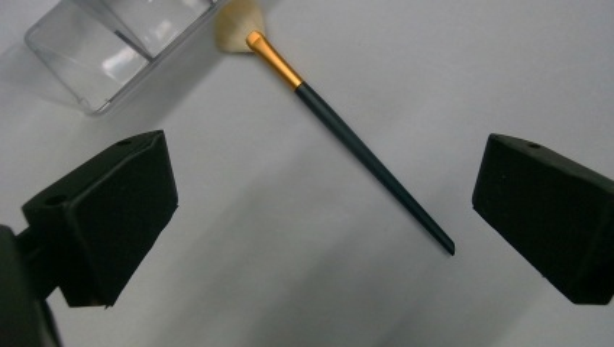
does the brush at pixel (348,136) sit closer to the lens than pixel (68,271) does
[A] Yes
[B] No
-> B
